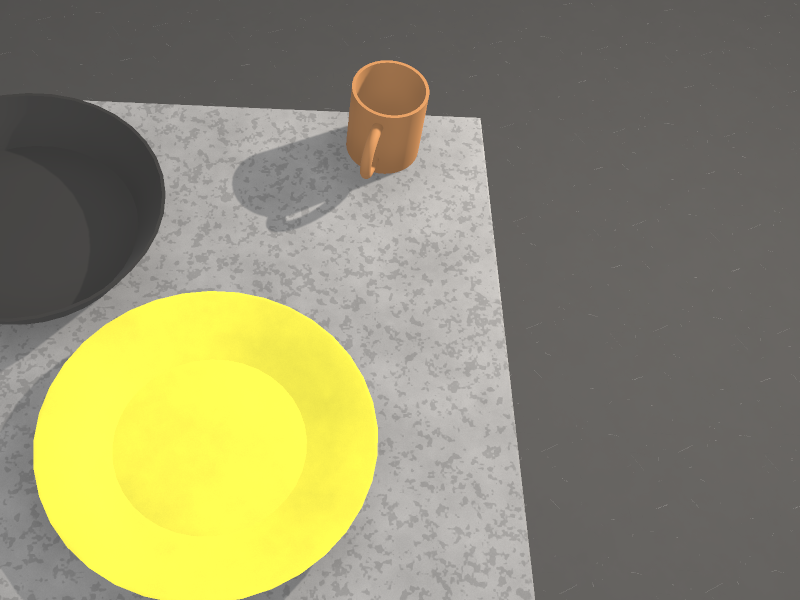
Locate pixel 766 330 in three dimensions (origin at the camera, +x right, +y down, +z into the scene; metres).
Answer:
(0.690, 0.057, 1.917)

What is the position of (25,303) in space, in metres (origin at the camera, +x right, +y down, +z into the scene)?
(-0.313, 0.003, 0.850)

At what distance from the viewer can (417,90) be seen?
3.122 ft

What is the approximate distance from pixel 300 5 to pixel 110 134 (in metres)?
1.408

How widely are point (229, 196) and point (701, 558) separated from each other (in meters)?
1.102

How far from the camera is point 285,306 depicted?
2.804 ft

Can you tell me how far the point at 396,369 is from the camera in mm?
861

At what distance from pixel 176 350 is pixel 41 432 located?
0.125 m

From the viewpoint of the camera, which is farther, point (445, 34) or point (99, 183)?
point (445, 34)

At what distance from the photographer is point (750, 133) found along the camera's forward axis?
7.169ft

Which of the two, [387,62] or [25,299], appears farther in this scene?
[387,62]

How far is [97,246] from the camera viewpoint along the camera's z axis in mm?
887

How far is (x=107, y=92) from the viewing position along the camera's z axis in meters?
2.044

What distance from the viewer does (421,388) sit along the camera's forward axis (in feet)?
2.801

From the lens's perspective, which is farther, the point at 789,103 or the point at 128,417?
the point at 789,103

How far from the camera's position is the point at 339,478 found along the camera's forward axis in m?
0.788

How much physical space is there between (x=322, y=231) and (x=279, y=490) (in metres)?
0.253

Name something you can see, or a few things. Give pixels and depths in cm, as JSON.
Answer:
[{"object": "mug", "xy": [383, 131], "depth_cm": 92.1}]
